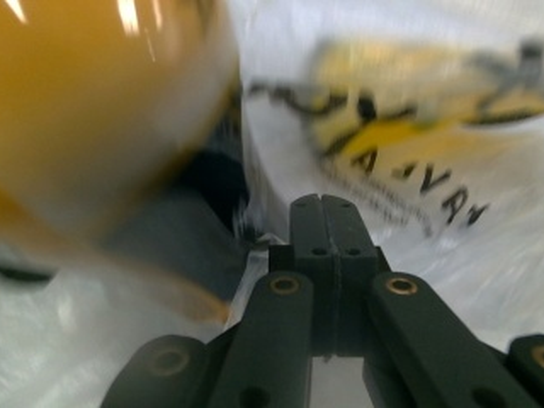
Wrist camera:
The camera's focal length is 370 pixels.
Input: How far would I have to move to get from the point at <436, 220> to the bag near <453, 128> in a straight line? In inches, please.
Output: 1.8 inches
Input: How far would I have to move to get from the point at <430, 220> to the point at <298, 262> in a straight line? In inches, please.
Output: 4.1 inches
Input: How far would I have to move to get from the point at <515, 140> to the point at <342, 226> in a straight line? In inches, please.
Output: 4.9 inches
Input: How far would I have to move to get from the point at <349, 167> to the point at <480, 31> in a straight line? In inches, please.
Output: 4.2 inches
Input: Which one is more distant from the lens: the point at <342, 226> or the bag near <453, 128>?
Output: the bag near <453, 128>
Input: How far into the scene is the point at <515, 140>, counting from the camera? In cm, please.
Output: 16.7 centimeters
